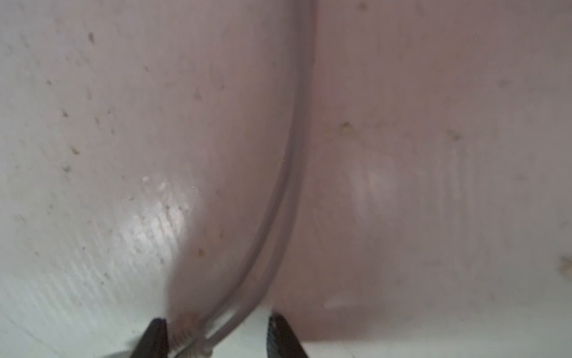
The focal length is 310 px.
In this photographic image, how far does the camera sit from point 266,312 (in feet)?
0.323

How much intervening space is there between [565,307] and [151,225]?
0.110 metres

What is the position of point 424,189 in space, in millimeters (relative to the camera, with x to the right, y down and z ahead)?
(32, 2, 83)

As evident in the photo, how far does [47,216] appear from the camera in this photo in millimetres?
82

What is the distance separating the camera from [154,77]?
0.223 ft

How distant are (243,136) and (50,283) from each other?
83mm

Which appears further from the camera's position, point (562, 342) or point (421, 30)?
point (562, 342)

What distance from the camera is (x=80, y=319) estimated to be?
0.099 m

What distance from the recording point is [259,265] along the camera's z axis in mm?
91

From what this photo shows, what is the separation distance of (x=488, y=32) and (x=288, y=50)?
39 millimetres

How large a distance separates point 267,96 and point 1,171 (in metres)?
0.081

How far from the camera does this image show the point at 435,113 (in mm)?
76

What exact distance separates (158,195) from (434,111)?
7.0 centimetres

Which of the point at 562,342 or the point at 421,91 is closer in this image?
the point at 421,91

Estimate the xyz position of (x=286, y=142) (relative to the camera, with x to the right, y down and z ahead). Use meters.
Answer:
(-0.001, -0.008, 0.077)

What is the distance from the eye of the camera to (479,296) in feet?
0.318

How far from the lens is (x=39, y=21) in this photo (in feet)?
0.199

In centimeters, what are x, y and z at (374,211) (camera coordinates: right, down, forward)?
(2.1, 0.8, 8.5)

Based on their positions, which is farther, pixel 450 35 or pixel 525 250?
pixel 525 250

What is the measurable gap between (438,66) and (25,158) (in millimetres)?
106

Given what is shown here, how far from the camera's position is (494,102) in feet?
0.248
